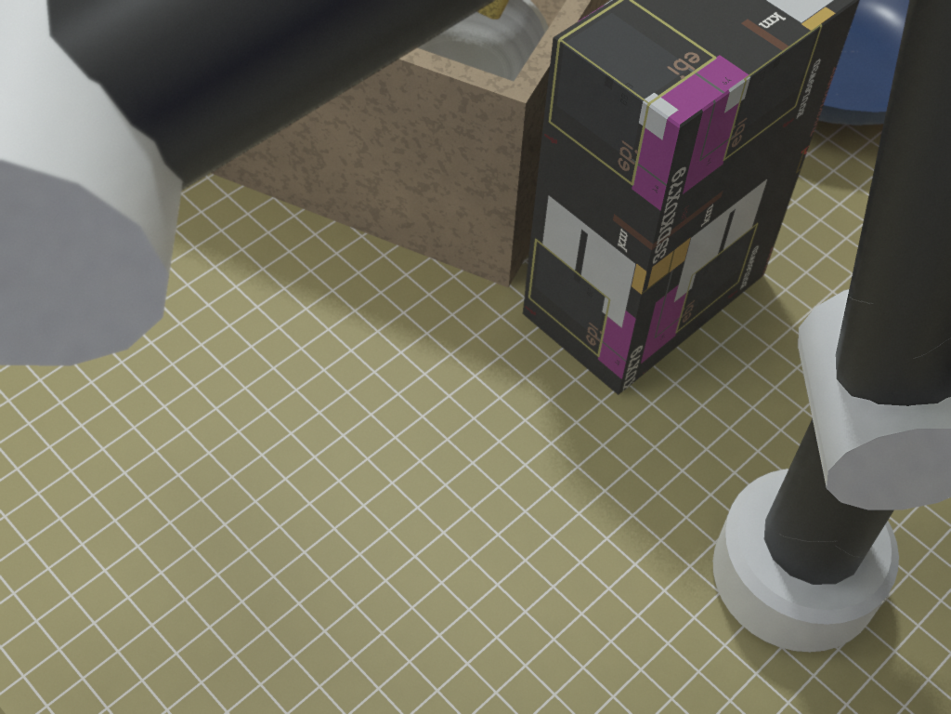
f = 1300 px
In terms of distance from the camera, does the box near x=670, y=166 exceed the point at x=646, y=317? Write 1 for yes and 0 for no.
0
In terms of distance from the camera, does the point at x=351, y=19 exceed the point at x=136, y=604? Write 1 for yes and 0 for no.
0
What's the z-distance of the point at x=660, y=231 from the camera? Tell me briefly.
Somewhere near 19.6 in.
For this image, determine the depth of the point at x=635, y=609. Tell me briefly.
Close to 20.8 in.
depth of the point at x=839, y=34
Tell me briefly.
Looks like 19.8 in.
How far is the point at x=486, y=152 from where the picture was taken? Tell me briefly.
Roughly 21.9 in from the viewpoint.
